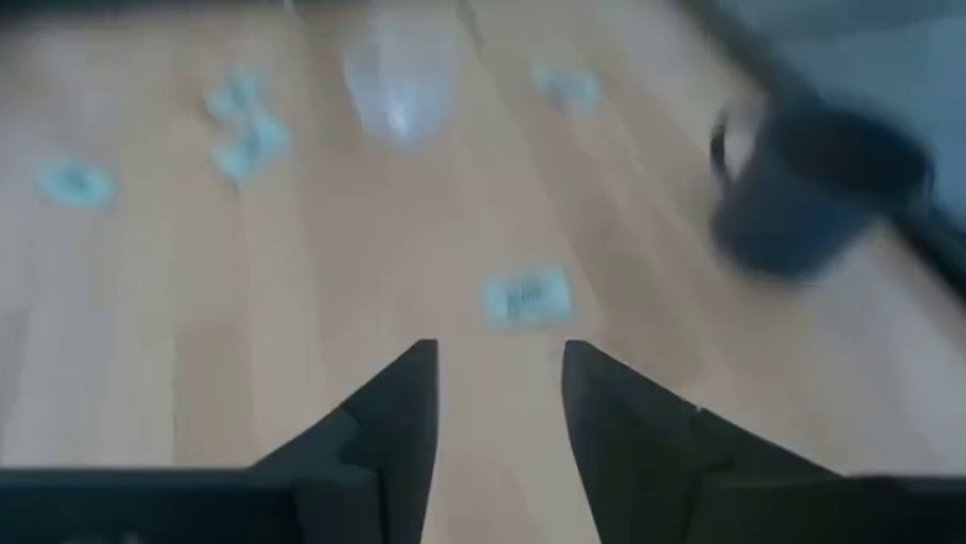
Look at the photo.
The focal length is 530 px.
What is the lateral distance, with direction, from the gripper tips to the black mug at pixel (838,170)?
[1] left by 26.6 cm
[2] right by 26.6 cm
[2]
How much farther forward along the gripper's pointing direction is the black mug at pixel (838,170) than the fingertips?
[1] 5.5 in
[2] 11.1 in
[2]
